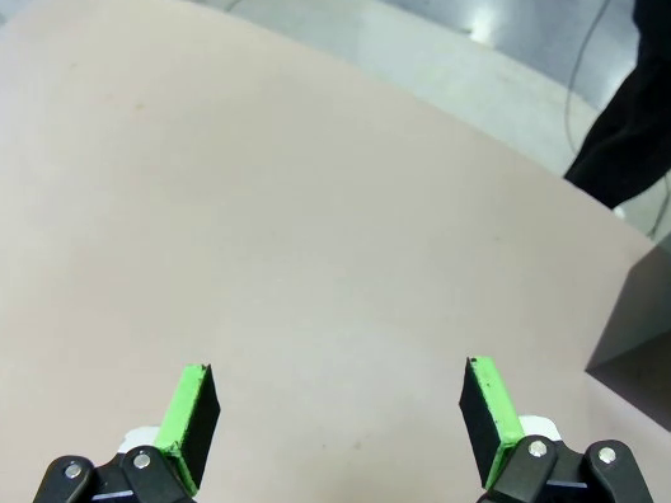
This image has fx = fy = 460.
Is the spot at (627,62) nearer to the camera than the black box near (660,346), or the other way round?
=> That would be the black box near (660,346).
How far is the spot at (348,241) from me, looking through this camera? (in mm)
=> I'd estimate 401mm.
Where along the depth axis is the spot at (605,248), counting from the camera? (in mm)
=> Roughly 378mm from the viewpoint.
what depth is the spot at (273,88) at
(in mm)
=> About 481mm.
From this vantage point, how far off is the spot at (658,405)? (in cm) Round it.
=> About 29cm from the camera.
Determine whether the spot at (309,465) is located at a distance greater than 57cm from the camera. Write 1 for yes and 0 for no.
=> 0
